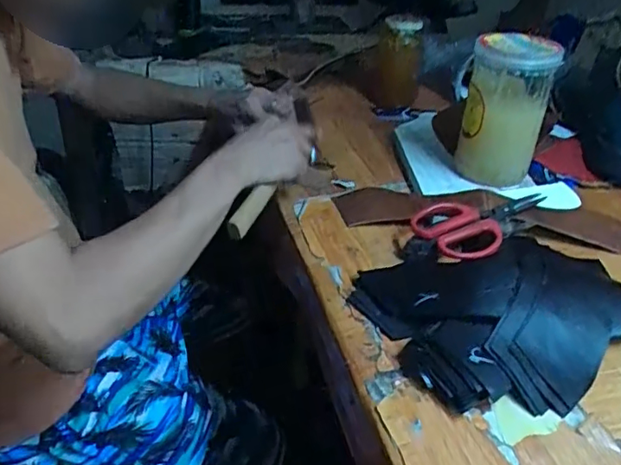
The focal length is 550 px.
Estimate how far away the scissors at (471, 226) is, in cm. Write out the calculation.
Opposite edges: (405, 254), (545, 197)
Real size across the view ≈ 17.0 cm
Apparent size = sqrt((545 - 405)^2 + (254 - 197)^2) = 151 px
Depth = focal length * real size / apparent size = 550 * 17.0 / 151 = 61.9 cm
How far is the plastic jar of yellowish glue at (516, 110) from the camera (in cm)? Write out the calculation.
Opposite edges: (522, 33), (494, 187)
Real size across the view ≈ 19.1 cm
Apparent size = sqrt((522 - 494)^2 + (187 - 33)^2) = 157 px
Depth = focal length * real size / apparent size = 550 * 19.1 / 157 = 66.9 cm
